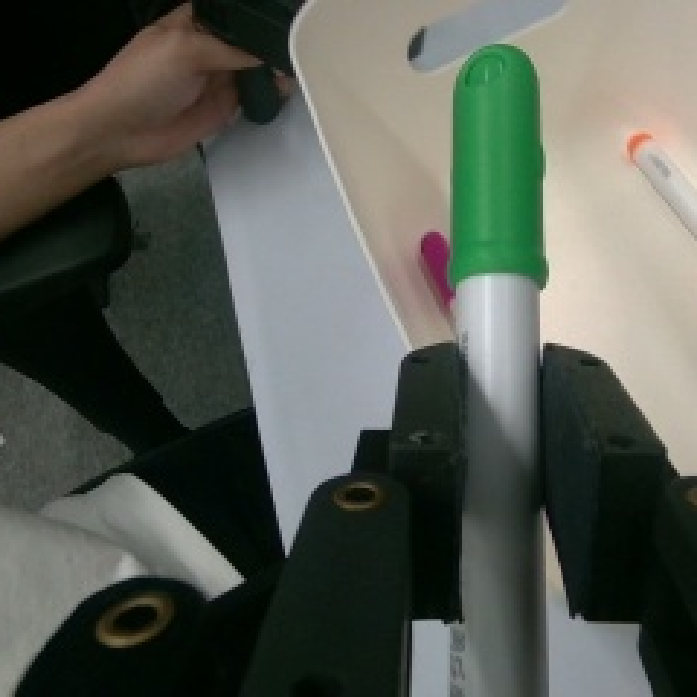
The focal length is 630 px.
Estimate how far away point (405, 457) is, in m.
0.076
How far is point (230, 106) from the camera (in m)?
0.408
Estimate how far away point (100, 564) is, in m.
0.363
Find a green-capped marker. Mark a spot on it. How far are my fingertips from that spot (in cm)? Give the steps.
Where the fingertips would meet: at (485, 397), depth ≈ 11.2 cm
Green-capped marker: at (498, 137), depth ≈ 12.2 cm
Ahead = object depth - fingertip depth = 12.2 - 11.2 = 1.0 cm
Right of the fingertips ≈ 0.3 cm
Down from the fingertips ≈ -5.0 cm
Total distance = sqrt(ahead^2 + right^2 + down^2) = sqrt(1.0^2 + 0.3^2 + (-5.0)^2) = 5.1 cm
